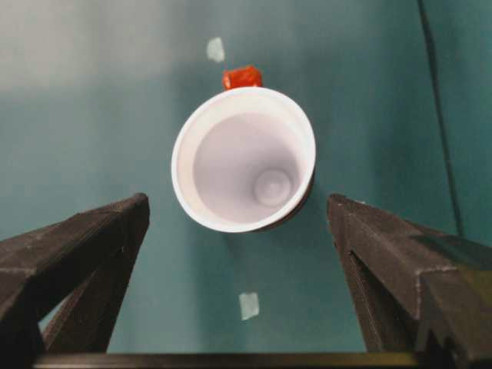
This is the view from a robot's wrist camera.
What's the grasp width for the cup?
About 0.075 metres
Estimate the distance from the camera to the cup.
About 0.303 metres
